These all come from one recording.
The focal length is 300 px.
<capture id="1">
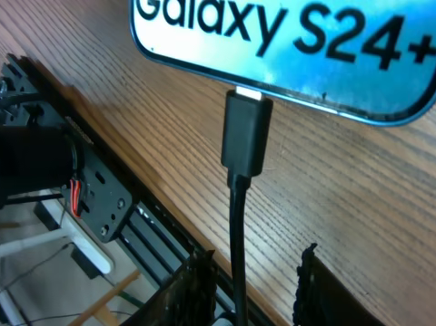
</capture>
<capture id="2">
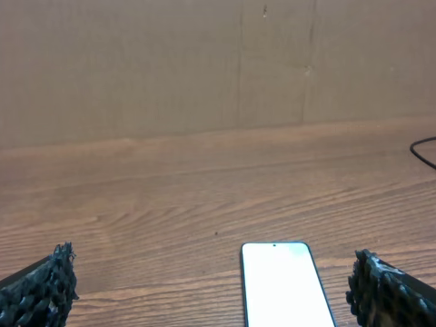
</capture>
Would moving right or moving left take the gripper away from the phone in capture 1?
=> left
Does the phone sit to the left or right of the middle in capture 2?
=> right
